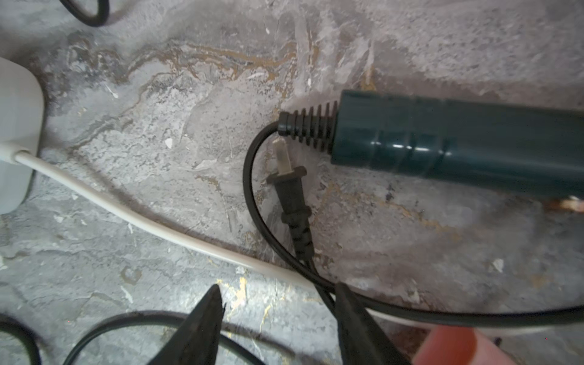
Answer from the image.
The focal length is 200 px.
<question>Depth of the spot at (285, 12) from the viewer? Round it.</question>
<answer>Its depth is about 12 centimetres.</answer>
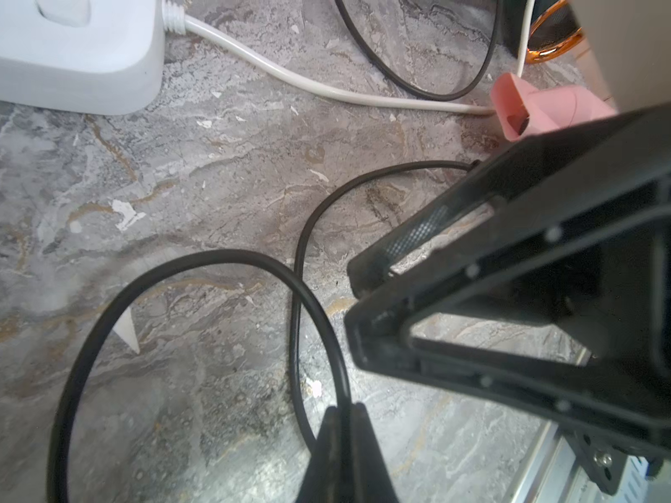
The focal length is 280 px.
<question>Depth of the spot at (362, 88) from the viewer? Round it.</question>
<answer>Its depth is about 20 centimetres.</answer>
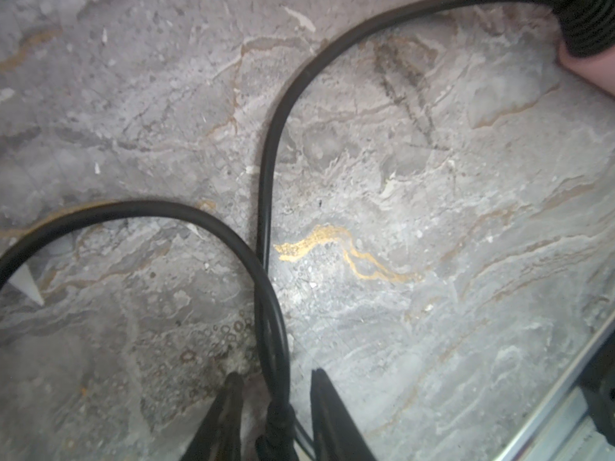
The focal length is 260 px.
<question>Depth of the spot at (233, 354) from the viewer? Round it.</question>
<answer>Its depth is about 9 centimetres.</answer>
